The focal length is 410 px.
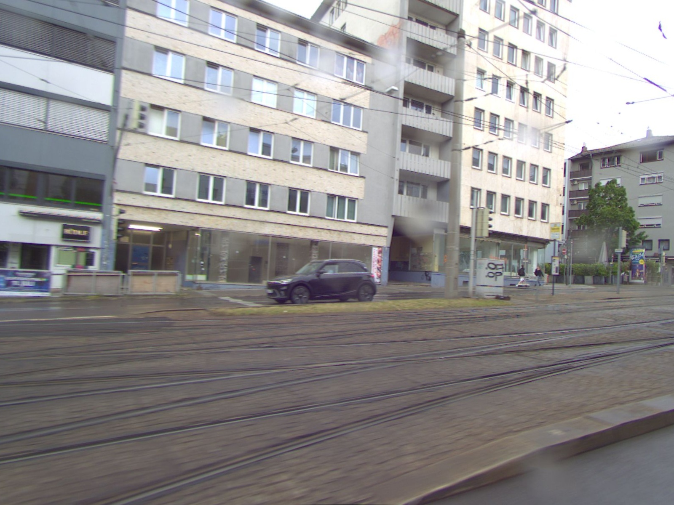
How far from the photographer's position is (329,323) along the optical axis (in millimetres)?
8631

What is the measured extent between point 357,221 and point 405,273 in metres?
7.20

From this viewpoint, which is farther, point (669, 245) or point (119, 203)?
point (669, 245)

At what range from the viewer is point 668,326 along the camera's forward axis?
8980 millimetres

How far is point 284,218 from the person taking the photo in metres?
23.1

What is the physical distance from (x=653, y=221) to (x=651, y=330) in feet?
175

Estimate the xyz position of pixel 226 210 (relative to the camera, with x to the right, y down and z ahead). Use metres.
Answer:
(-5.73, -2.08, 21.67)

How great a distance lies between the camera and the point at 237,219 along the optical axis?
22021 millimetres

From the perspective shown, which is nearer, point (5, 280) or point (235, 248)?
point (5, 280)

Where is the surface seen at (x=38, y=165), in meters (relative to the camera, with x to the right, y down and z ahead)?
(-12.66, -3.57, 18.01)

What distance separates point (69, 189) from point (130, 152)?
9.79ft

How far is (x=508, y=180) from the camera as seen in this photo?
101 feet

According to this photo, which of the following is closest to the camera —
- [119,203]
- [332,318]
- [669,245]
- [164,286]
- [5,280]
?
[332,318]

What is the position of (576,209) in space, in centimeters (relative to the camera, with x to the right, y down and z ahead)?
(3367, -586, 5763)

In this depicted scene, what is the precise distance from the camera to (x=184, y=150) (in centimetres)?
2074

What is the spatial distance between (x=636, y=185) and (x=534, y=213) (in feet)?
100

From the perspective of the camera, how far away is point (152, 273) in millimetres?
17454

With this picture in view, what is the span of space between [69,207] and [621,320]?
68.4 feet

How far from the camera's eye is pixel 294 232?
77.3 feet

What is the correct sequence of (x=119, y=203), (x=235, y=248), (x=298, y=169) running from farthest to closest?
1. (x=235, y=248)
2. (x=298, y=169)
3. (x=119, y=203)

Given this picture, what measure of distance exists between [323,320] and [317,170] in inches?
638

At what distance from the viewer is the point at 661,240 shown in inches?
1969

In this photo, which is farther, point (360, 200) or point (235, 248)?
point (235, 248)
